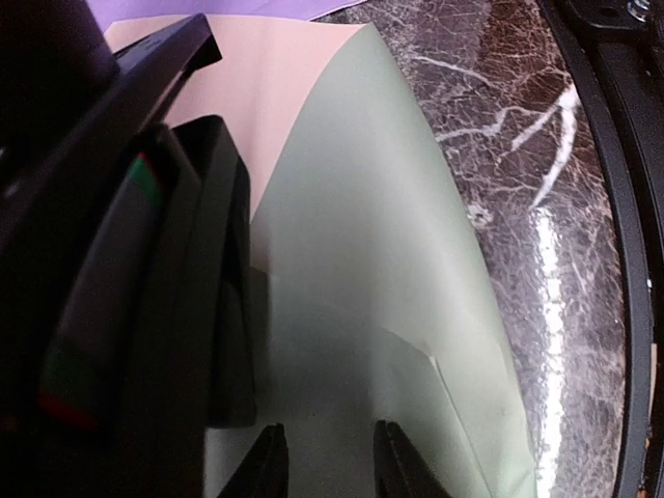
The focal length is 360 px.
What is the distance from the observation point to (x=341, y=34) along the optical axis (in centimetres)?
14.4

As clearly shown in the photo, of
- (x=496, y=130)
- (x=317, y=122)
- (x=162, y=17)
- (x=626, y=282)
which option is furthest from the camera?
(x=162, y=17)

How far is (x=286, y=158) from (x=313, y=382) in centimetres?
8.4

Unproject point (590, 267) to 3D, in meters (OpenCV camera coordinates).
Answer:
(0.086, 0.005, 0.092)

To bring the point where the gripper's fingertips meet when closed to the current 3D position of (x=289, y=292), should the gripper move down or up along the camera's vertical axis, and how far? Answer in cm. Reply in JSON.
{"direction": "up", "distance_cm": 4.0}

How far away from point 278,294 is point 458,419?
0.07m

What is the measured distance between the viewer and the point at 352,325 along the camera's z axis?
0.11 metres

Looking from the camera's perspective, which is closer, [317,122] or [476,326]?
[476,326]

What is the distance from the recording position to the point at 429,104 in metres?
0.12

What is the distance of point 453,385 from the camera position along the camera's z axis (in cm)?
9.8

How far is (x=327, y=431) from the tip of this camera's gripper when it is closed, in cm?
1.5

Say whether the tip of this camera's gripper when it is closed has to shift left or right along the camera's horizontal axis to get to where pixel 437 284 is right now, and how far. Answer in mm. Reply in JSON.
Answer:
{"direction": "right", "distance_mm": 33}

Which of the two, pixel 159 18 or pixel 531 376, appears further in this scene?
pixel 159 18

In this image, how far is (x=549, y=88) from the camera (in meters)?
0.11

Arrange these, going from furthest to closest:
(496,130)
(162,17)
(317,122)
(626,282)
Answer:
(162,17) > (317,122) > (496,130) > (626,282)

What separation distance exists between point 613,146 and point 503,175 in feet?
0.15

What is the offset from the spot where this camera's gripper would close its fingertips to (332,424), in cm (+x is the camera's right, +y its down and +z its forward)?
(0.1, 0.3, 1.4)

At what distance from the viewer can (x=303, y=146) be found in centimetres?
13.5

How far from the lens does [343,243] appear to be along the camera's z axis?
0.12 meters

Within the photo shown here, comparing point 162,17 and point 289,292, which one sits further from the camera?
point 162,17

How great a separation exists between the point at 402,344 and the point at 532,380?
0.145ft

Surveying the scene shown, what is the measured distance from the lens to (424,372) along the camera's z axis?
0.10 meters

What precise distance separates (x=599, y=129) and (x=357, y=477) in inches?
5.89

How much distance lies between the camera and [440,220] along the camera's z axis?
11.1 centimetres

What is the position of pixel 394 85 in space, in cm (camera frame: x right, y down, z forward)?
(2.8, -6.5, 12.8)

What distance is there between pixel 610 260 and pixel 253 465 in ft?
0.40

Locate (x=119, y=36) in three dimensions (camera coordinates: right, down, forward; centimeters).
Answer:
(-16.5, -17.3, 22.0)
